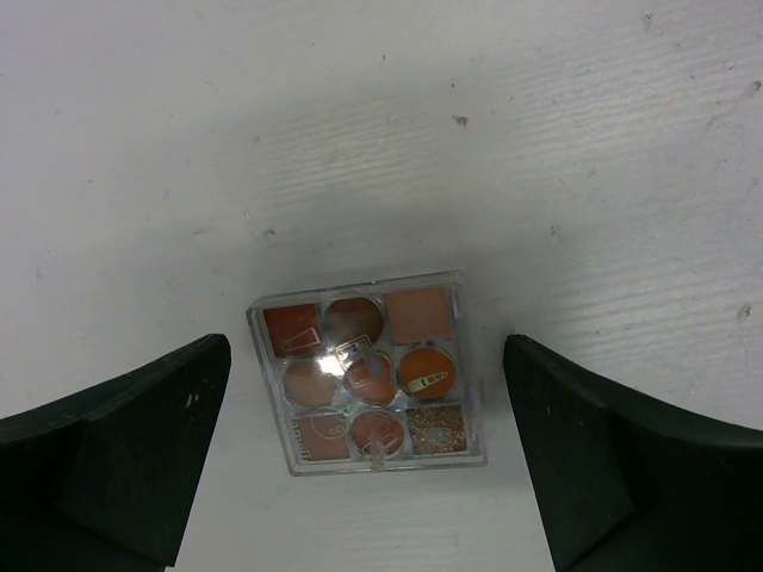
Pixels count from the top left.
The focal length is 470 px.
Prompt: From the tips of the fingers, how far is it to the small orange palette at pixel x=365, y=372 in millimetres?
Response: roughly 12 mm

